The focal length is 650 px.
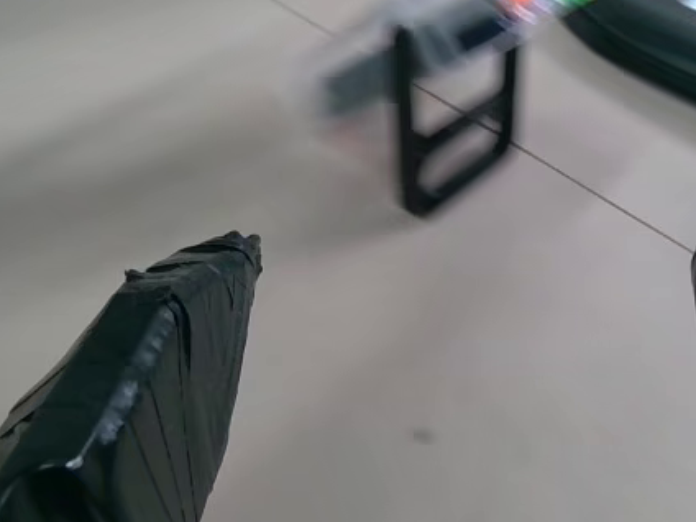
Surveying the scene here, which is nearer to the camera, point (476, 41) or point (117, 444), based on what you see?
point (117, 444)

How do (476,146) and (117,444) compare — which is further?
(476,146)

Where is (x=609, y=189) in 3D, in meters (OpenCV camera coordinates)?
(0.117, -0.032, 0.279)

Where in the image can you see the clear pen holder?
[439, 36]

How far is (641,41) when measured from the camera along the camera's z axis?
35.0cm

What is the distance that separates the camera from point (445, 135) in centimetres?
25.9

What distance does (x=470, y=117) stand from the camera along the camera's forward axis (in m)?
0.269

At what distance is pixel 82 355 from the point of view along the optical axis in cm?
6.6

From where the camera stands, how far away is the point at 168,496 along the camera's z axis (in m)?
0.070

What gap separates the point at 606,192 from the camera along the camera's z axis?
10.89 inches

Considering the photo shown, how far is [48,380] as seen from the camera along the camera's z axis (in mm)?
71

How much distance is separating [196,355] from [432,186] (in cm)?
20.5

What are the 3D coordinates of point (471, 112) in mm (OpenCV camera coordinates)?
(53, -64, 270)

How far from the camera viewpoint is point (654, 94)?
34.5 cm

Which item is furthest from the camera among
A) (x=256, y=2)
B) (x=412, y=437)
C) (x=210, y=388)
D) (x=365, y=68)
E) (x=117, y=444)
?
(x=256, y=2)

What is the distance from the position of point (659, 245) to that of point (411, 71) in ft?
0.413

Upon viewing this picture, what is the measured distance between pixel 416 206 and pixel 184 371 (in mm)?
195

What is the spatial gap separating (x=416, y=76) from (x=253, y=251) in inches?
5.69
